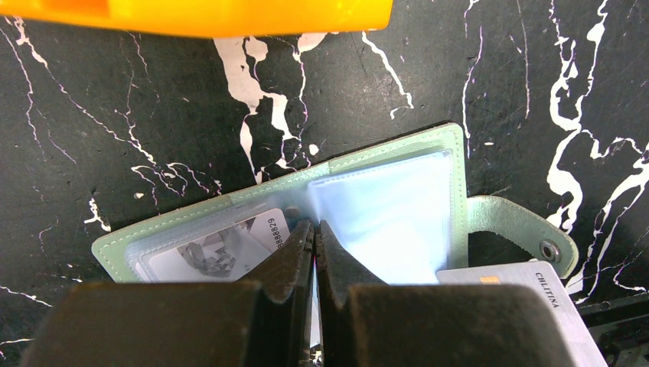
Input: Looking down the gripper's axis, how far ahead of the tips is the sage-green card holder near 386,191, in millimetres? Number only.
Output: 9
Input: How far does the VIP credit card near 533,274 sit to either side of the jaws, in millimetres?
Output: 92 right
Input: Which side would I find the sage-green card holder on relative to my fingers, left or right?
Output: right
